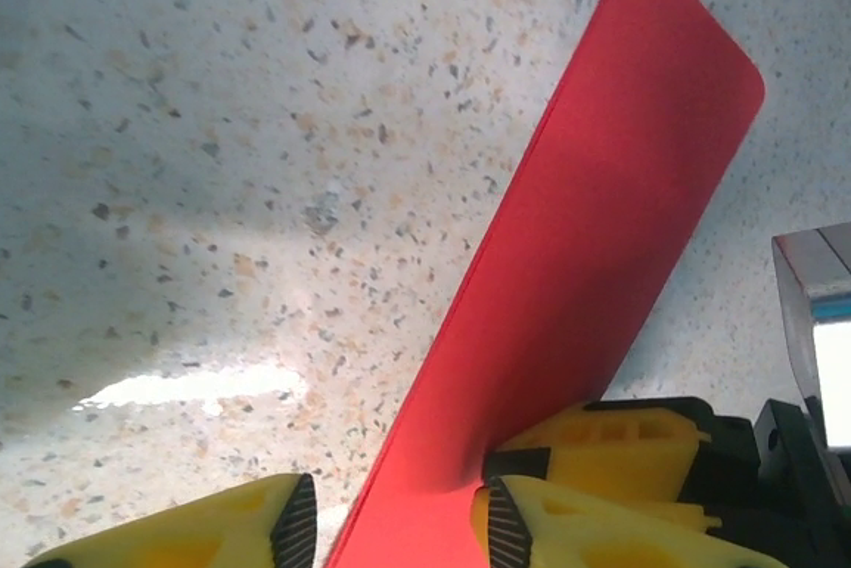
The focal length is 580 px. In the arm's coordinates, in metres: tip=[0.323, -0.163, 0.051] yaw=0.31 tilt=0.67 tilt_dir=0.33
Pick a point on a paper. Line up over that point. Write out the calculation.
Paper: at (586, 233)
Spot straight below the gripper: (279, 382)
Error right in the picture ~ 0.103 m
Error up in the picture ~ 0.010 m
Picture right, in the arm's axes = (cos(yaw), sin(yaw)) = (cos(0.31), sin(0.31)) = (0.952, 0.305)
Picture up, in the arm's axes = (-sin(yaw), cos(yaw)) = (-0.305, 0.952)
Move = error right * picture right + error up * picture up = 0.103 * (0.952, 0.305) + 0.010 * (-0.305, 0.952) = (0.095, 0.041) m
New position = tip + move = (0.323, -0.163) + (0.095, 0.041) = (0.418, -0.122) m
Length of the move = sqrt(0.095**2 + 0.041**2) = 0.103 m
Lined up to begin with (within 0.02 m)? 0.103 >= 0.02, so no
